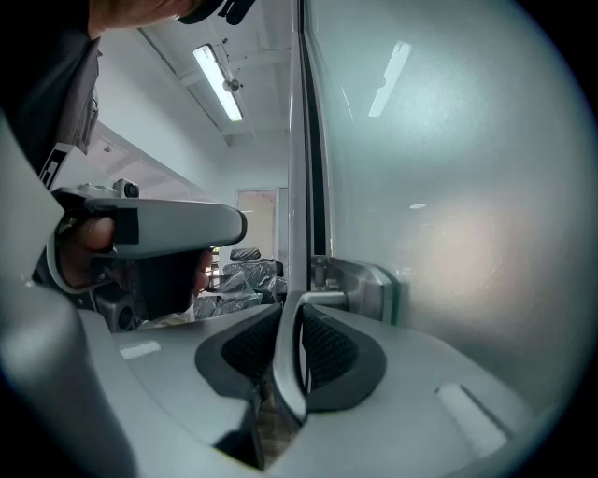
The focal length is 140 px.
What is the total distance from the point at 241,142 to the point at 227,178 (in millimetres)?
946

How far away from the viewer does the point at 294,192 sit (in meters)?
0.254

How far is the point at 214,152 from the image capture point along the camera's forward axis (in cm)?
249.4

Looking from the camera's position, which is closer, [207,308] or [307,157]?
[307,157]

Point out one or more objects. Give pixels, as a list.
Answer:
- bar [287,359]
- lock plate [368,285]

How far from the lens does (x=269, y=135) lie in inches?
112.96

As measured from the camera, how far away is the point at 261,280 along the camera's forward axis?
4.617 feet

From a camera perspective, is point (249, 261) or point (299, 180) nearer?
point (299, 180)

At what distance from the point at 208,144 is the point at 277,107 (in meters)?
1.492

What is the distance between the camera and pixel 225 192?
9.863ft

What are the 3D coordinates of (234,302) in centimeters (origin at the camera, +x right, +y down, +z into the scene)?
(-48.5, 51.0, 98.2)

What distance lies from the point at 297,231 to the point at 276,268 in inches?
54.64

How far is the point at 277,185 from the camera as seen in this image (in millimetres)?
3070

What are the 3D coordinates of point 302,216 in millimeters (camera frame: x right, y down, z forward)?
(8, -37, 247)

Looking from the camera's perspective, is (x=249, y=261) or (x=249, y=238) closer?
(x=249, y=261)

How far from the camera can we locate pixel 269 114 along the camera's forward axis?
86.70 inches

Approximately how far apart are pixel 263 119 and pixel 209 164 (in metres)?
1.423

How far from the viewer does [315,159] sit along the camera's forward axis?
25.9cm
